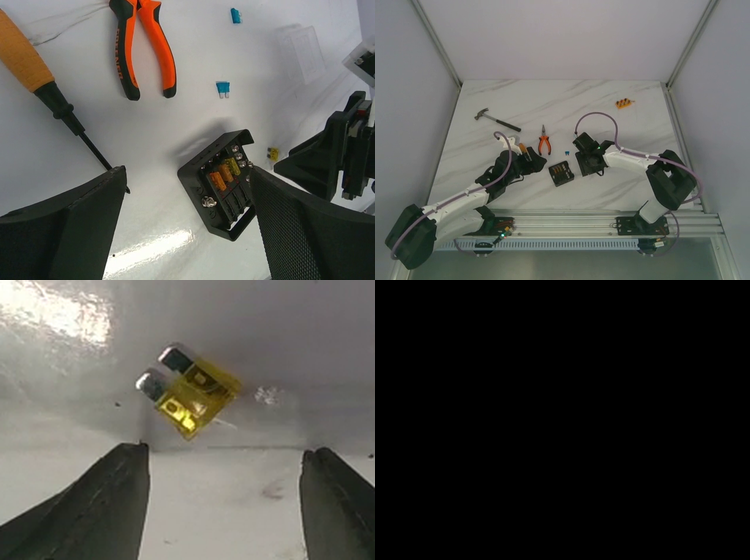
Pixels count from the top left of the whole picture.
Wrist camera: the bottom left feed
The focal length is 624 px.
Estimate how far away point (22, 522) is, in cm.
9.3
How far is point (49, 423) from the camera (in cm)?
15.4
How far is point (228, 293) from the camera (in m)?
0.14
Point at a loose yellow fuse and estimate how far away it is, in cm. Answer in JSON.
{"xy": [192, 393], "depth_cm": 14.4}
